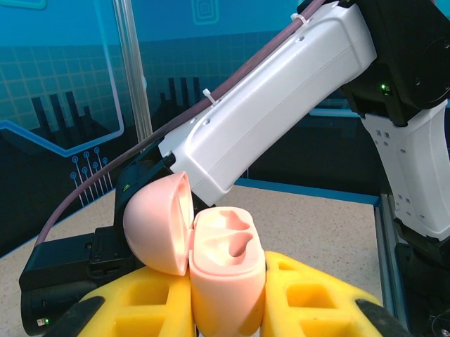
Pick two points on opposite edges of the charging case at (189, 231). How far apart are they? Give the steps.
True span ≈ 4.5 cm
Endpoints: (149, 184), (261, 315)
Span in the image = √((261 − 149)² + (315 − 184)²) = 172 px
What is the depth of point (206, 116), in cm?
20.3
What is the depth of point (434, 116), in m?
0.26
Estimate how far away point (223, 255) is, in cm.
7.5
